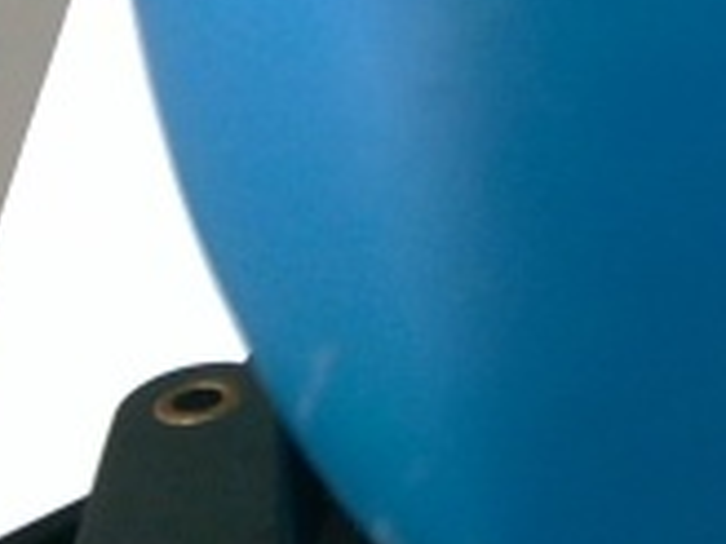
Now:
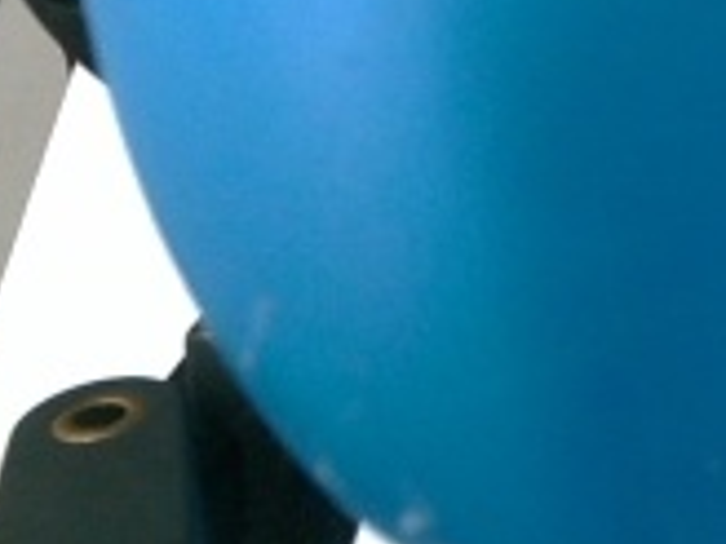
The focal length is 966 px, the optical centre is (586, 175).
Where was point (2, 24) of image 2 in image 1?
out of view
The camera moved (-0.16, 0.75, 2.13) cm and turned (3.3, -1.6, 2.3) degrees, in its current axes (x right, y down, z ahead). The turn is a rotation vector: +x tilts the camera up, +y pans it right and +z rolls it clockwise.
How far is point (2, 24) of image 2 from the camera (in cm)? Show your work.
Same point in image 1: out of view, so can't triangulate
Estimated depth ≈ 131.1 cm
